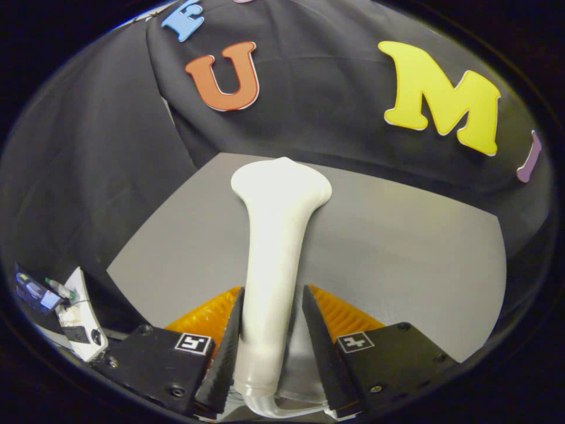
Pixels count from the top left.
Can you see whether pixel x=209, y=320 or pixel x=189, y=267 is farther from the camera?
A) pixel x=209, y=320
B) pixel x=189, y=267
B)
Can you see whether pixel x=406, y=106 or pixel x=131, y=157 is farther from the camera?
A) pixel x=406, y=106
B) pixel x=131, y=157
B)
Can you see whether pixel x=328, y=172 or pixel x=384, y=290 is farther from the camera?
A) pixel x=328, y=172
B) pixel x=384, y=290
A)
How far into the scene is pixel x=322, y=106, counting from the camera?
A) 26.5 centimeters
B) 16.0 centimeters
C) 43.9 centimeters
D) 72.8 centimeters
C)
